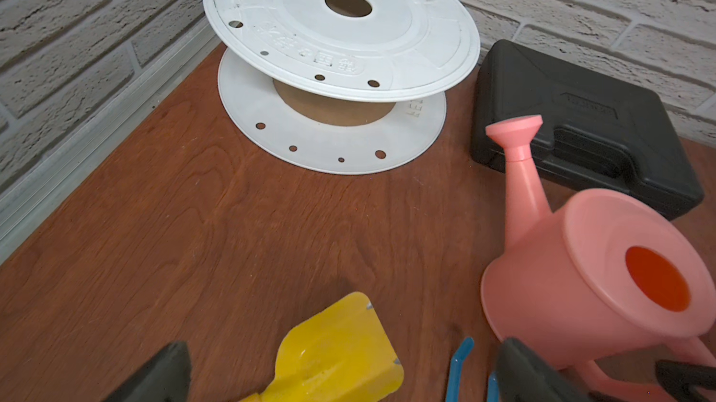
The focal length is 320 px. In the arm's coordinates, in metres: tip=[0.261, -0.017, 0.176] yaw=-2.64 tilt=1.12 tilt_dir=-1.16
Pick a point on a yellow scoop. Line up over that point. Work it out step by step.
Yellow scoop: pixel (337, 364)
Spot straight below the gripper: (301, 393)
Gap right in the image ≈ 0.025 m
Gap up in the image ≈ 0.017 m
Image right, in the arm's axes = (cos(yaw), sin(yaw)) = (cos(-2.64), sin(-2.64)) = (-0.877, -0.481)
Image up, in the arm's axes = (-sin(yaw), cos(yaw)) = (0.481, -0.877)
Move = gap right × image right + gap up × image up = 0.025 × (-0.877, -0.481) + 0.017 × (0.481, -0.877) = (-0.014, -0.027) m
Target = tip + move = (0.261, -0.017) + (-0.014, -0.027) = (0.247, -0.044) m
Distance to move = √((-0.014)² + (-0.027)²) = 0.030 m
Lined up before moving (within 0.02 m)? 0.030 ≥ 0.02, so no
